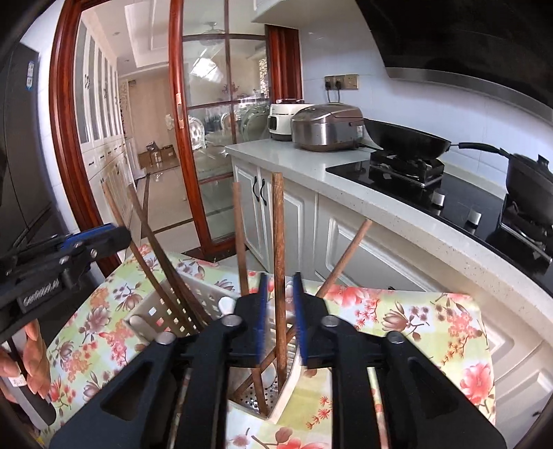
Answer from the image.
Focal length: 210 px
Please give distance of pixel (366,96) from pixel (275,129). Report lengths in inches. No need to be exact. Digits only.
21
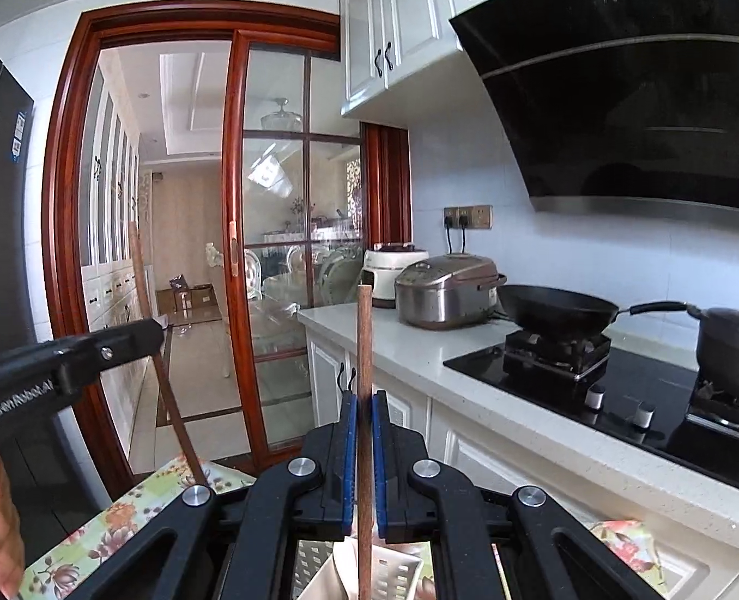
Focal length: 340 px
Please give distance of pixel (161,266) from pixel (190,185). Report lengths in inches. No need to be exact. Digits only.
57
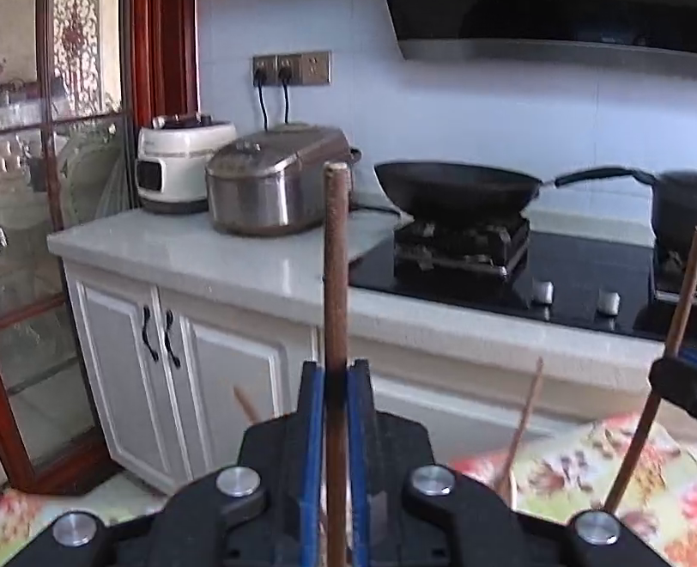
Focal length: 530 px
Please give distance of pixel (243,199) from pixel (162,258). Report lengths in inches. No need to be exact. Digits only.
8
